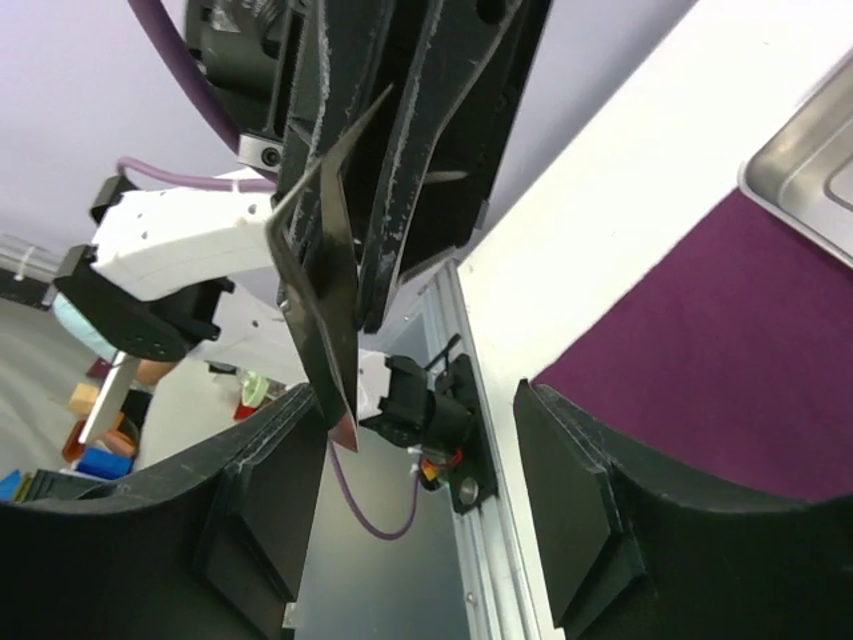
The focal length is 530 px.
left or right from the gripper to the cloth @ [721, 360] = Right.
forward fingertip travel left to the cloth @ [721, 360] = 15.1 cm.
